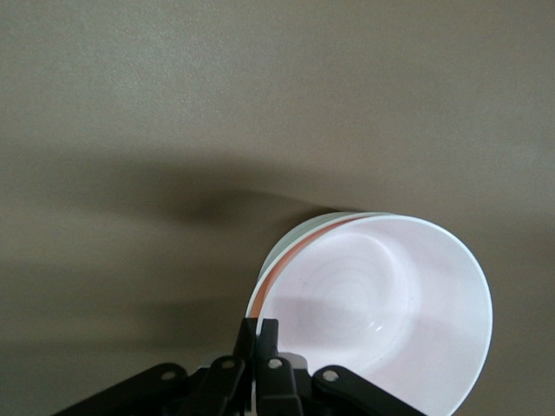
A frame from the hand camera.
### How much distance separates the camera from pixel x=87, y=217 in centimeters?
17.0

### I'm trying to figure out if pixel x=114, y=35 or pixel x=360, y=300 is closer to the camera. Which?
pixel x=114, y=35

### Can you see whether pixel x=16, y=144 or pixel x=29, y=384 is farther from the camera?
pixel x=29, y=384

